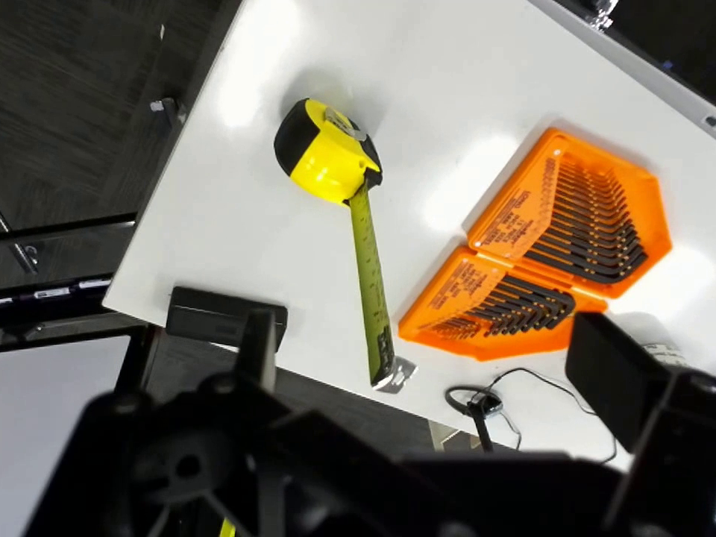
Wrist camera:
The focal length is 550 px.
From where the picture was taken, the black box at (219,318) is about fifty-six centimetres away.
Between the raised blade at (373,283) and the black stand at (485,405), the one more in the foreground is the raised blade.
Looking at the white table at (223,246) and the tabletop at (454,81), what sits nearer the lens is the tabletop.
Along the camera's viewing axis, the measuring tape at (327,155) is forty centimetres out.
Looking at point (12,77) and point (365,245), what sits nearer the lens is point (365,245).
